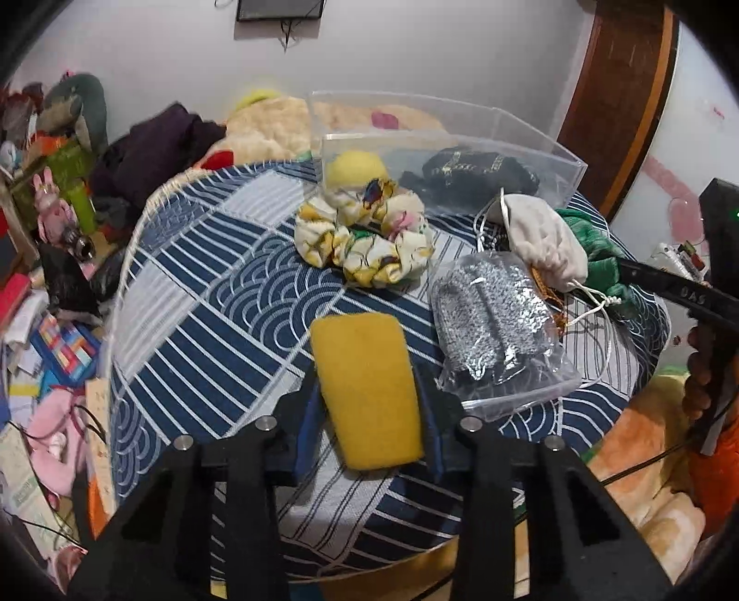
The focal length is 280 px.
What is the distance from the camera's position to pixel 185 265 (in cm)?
16.9

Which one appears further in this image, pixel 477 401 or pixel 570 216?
pixel 570 216

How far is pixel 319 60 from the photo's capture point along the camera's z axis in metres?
1.01

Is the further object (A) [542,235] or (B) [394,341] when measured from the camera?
(A) [542,235]

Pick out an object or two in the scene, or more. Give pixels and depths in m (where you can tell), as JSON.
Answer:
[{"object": "yellow sponge", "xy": [365, 384], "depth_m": 0.103}, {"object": "white drawstring pouch", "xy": [541, 236], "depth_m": 0.166}, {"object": "floral scrunchie", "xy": [365, 236], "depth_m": 0.170}, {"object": "clear plastic bin", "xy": [462, 153]}, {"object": "clear bag", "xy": [494, 324]}, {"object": "yellow ball", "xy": [354, 169], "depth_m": 0.168}]

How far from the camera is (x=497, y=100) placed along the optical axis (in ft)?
4.56

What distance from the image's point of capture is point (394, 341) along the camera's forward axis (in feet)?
0.36

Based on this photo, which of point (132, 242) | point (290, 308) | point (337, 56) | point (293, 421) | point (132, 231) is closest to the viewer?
point (293, 421)

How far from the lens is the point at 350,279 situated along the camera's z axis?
0.535ft

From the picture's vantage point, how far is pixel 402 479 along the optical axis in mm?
101

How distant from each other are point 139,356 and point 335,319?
124 mm

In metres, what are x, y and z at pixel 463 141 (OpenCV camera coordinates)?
(0.063, -0.106, 0.163)

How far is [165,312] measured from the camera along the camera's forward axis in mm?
144

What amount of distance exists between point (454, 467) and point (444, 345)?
7.7cm

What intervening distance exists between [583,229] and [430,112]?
216 millimetres

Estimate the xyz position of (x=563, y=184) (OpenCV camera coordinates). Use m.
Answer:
(0.184, -0.109, 0.208)

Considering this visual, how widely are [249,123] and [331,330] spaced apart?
0.70 meters

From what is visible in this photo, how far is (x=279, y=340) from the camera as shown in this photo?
145mm
